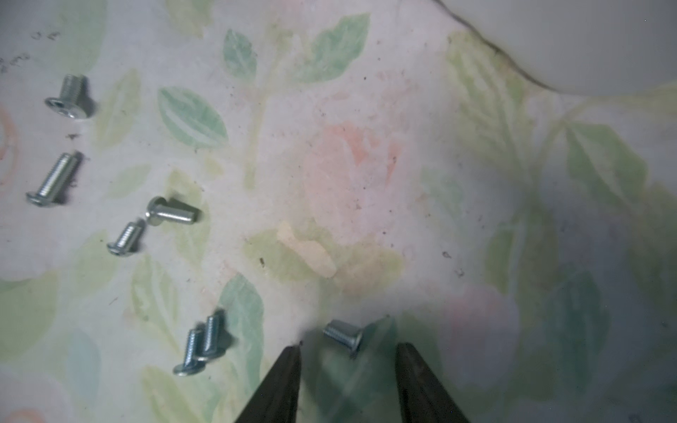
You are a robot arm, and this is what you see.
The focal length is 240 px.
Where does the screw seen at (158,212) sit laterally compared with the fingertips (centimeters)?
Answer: 7.6 centimeters left
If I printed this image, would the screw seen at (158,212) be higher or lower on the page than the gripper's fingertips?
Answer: higher
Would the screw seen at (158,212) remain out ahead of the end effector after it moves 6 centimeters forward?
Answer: no
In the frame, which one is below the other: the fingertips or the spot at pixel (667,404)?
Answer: the spot at pixel (667,404)
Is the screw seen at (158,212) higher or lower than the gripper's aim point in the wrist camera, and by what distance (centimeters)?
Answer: 4.5 centimeters up
